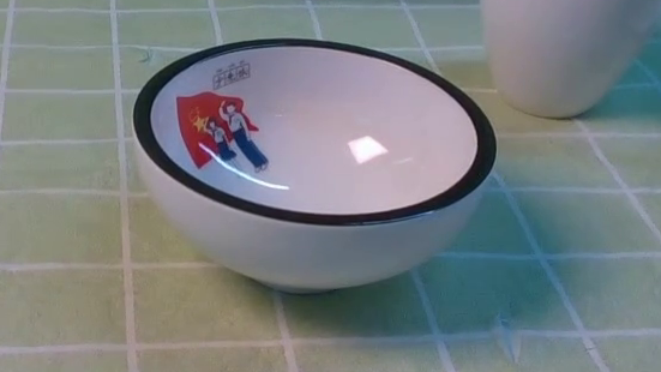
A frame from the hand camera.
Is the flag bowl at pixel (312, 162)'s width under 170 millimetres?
yes
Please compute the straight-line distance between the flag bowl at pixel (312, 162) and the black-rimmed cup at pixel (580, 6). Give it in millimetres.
124 millimetres
